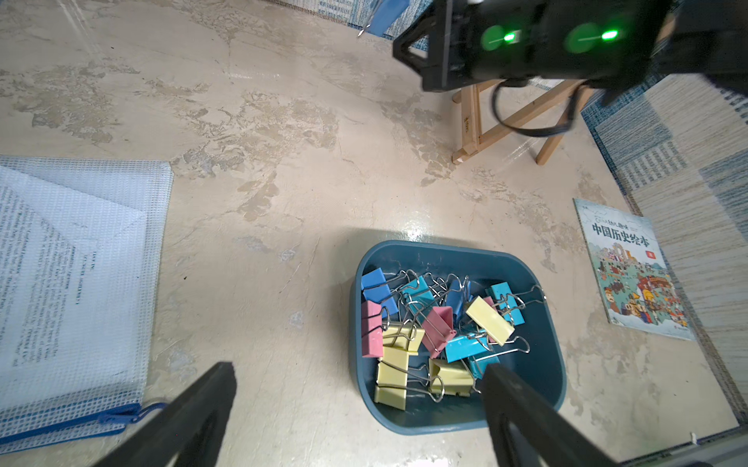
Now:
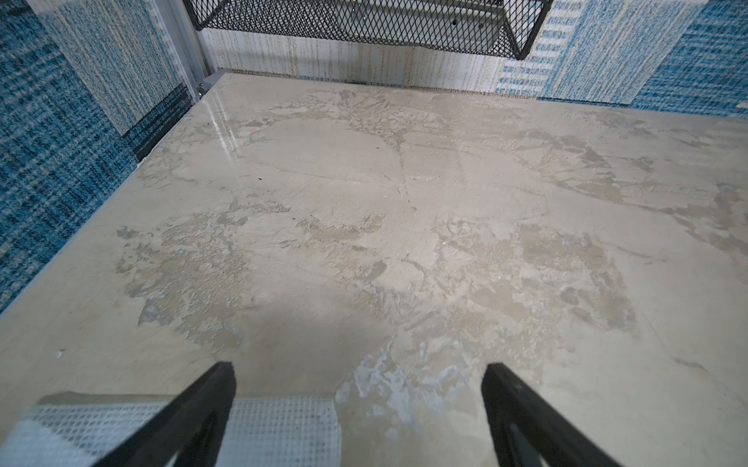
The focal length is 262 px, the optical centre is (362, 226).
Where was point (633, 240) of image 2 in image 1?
[354, 114]
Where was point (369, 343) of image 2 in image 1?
[192, 144]
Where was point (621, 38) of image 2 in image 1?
out of view
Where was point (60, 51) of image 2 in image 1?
out of view
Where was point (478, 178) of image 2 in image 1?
[280, 70]
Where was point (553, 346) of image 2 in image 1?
[290, 151]
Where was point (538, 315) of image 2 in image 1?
[288, 140]
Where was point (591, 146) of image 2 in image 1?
[360, 62]
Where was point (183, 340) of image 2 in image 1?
[70, 135]
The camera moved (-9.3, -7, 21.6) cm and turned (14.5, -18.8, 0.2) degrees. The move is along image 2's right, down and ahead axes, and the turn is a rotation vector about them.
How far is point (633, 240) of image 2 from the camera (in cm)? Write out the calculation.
Same point in image 1: (354, 114)
Lens distortion: small
With the camera's turn undone = (354, 114) rotated by (-14.5, 18.8, -0.2) degrees = (440, 183)
Parallax in x = 440 − 633 = -193 px
Pixels from centre = 440 − 362 = 78 px
Depth = (focal length × move right − pixels from centre × move ahead) / parallax = (262 × (-9.3) − 78 × 21.6) / (-193) = (-2436.6 − 1684.8) / (-193) = -4121.4 / (-193) = 21.4 cm
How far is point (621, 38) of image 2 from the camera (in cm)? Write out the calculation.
Same point in image 1: out of view, so can't triangulate
Estimated depth ≈ 31.9 cm
